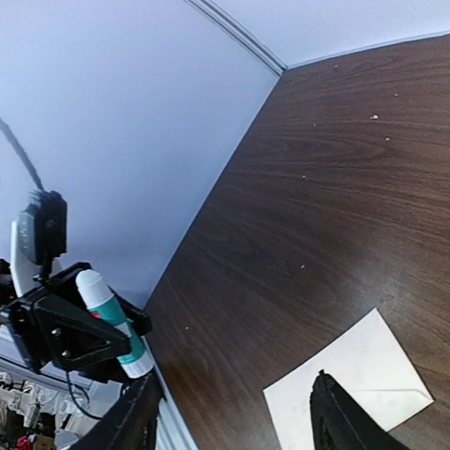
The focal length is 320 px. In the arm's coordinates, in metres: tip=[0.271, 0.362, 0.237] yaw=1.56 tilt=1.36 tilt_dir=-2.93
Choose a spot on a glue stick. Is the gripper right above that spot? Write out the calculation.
Glue stick: pixel (98, 297)
Spot straight below the gripper: (428, 423)
Offset right in the picture ~ -0.118 m
Offset up in the picture ~ 0.089 m
Picture right, in the arm's axes = (cos(yaw), sin(yaw)) = (cos(1.56), sin(1.56)) = (0.011, 1.000)
Picture up, in the arm's axes = (-sin(yaw), cos(yaw)) = (-1.000, 0.011)
Move = offset right * picture right + offset up * picture up = -0.118 * (0.011, 1.000) + 0.089 * (-1.000, 0.011) = (-0.090, -0.117) m
Target = tip + move = (0.271, 0.362) + (-0.090, -0.117) = (0.181, 0.245) m
Distance to move = sqrt((-0.090)**2 + (-0.117)**2) = 0.148 m
Lined up (within 0.02 m)? 0.148 >= 0.02, so no
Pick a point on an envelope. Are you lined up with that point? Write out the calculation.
Envelope: pixel (367, 361)
Spot straight below the gripper: (428, 423)
Offset right in the picture ~ -0.040 m
Offset up in the picture ~ 0.077 m
Picture right, in the arm's axes = (cos(yaw), sin(yaw)) = (cos(1.56), sin(1.56)) = (0.011, 1.000)
Picture up, in the arm's axes = (-sin(yaw), cos(yaw)) = (-1.000, 0.011)
Move = offset right * picture right + offset up * picture up = -0.040 * (0.011, 1.000) + 0.077 * (-1.000, 0.011) = (-0.077, -0.039) m
Target = tip + move = (0.271, 0.362) + (-0.077, -0.039) = (0.194, 0.323) m
Distance to move = sqrt((-0.077)**2 + (-0.039)**2) = 0.086 m
Lined up (within 0.02 m)? 0.086 >= 0.02, so no
